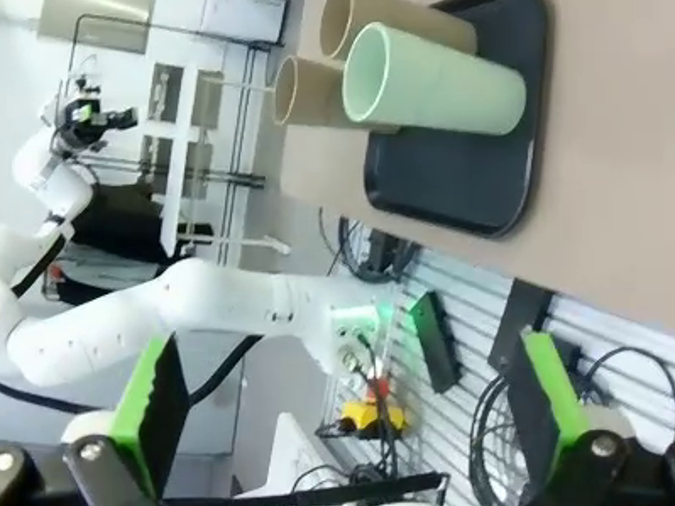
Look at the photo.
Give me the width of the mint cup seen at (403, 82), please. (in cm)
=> 7.2
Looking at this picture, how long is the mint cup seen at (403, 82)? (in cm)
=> 17.4
